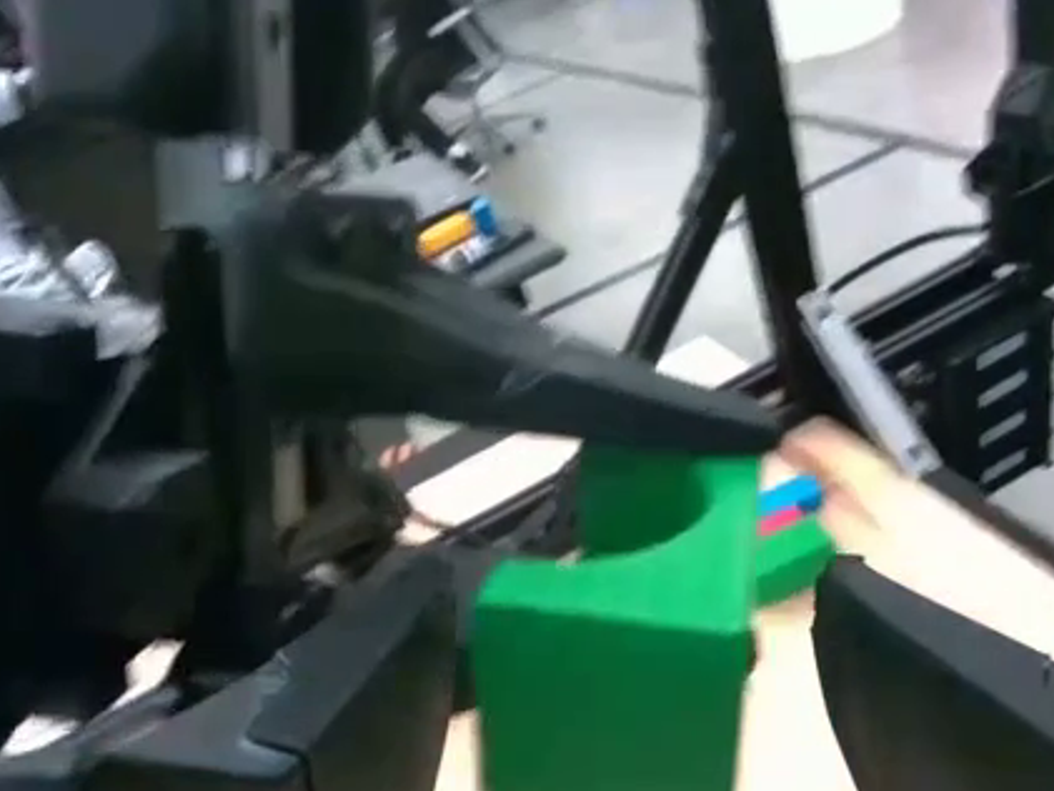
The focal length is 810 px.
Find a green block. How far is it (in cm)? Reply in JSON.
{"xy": [609, 632], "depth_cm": 8.2}
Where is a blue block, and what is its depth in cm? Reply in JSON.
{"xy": [797, 494], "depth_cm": 56.6}
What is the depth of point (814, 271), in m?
0.625
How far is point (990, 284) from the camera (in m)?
0.710
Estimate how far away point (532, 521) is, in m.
0.623
